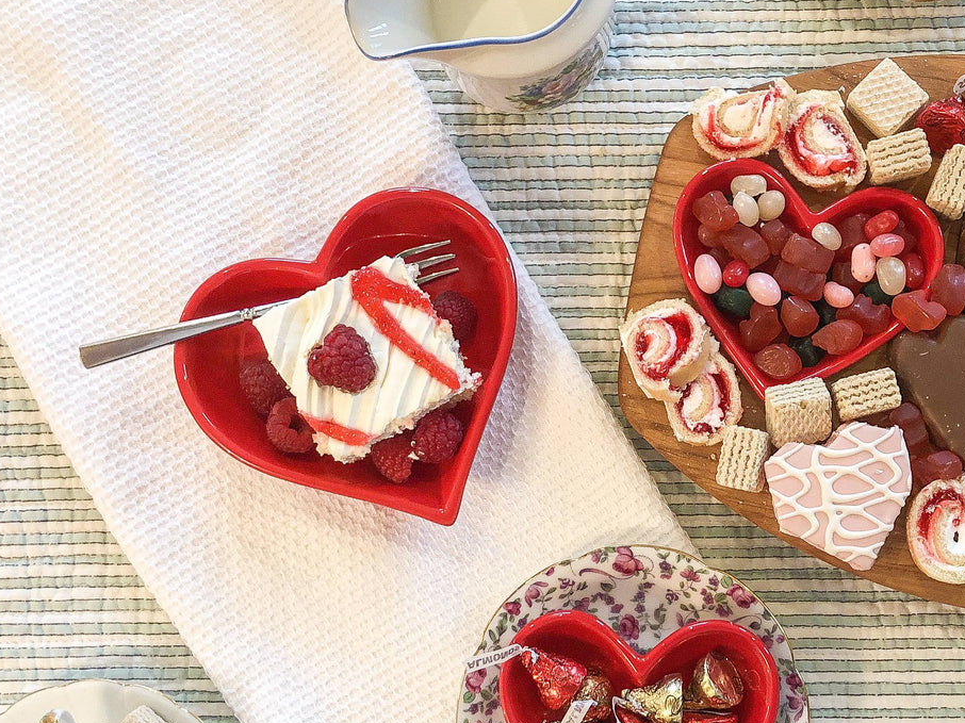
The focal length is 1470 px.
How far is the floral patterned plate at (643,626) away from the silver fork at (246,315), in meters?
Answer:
That's roughly 0.212 meters.
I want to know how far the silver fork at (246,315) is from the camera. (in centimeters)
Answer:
Depth: 59.9 centimeters.
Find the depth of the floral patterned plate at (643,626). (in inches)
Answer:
Estimated at 24.9 inches.
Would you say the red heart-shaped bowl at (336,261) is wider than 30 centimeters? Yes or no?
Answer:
No
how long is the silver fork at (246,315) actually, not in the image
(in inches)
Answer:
That's around 6.1 inches.
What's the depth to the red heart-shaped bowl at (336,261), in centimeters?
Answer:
Somewhere near 61.6 centimeters.
